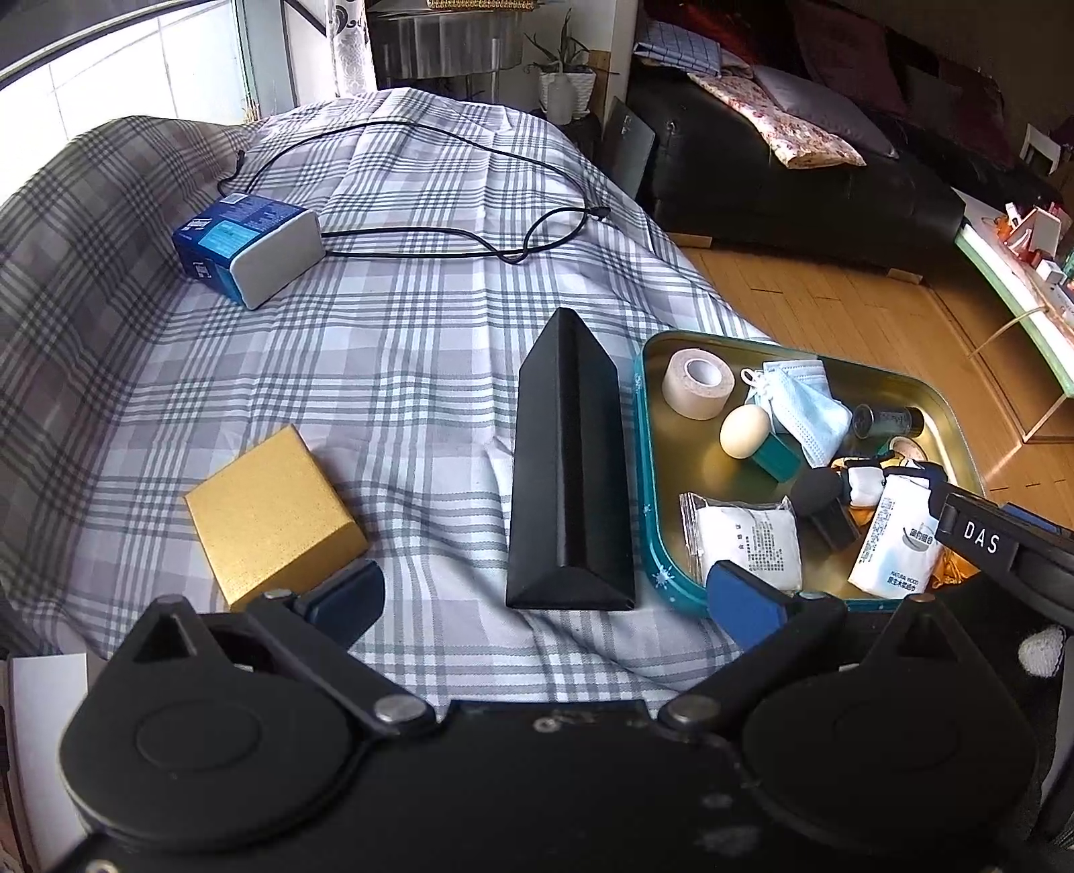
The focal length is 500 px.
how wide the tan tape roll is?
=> The width across the tan tape roll works out to 4.5 cm.
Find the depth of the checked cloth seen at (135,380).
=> In camera coordinates, the checked cloth seen at (135,380) has a depth of 32.5 cm.
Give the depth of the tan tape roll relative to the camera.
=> The tan tape roll appears at a camera distance of 32.4 cm.
